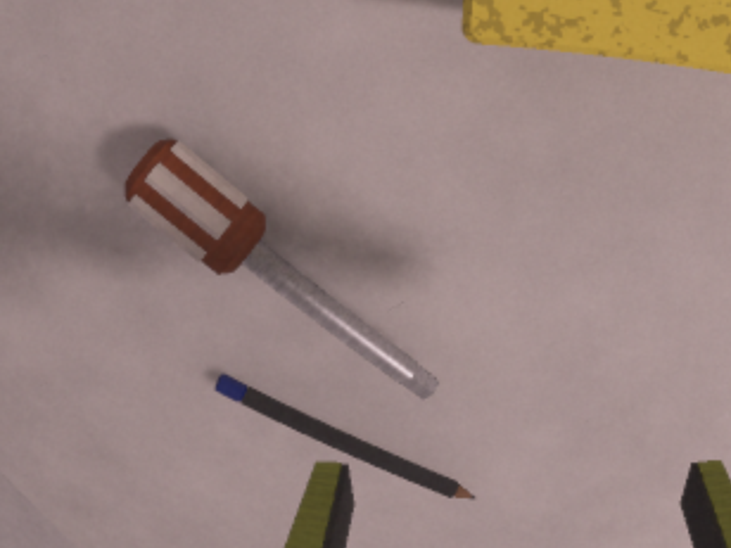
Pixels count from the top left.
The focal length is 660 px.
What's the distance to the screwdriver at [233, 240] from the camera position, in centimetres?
18.5 cm
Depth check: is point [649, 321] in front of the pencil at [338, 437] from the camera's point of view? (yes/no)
yes
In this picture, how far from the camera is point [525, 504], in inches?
10.4 in
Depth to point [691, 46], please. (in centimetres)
11.9 cm
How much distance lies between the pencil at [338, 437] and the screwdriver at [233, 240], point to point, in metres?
0.100 m
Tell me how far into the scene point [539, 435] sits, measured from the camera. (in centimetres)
23.8 cm
